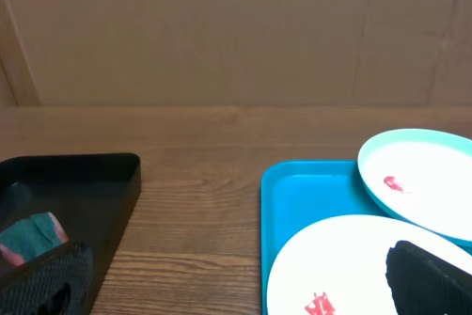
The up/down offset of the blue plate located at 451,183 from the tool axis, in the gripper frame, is 5.0 inches down.
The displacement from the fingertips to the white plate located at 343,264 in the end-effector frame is 3.7 inches to the right, 5.9 inches down and 5.3 inches forward.
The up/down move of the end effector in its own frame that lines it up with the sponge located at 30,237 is 5.1 inches down.
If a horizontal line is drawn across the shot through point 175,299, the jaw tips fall above it.
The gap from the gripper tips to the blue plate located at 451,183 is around 14.5 inches.
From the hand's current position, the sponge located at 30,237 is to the left.
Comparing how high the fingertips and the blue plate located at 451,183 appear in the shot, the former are lower.
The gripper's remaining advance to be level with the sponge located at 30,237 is 5.8 inches.
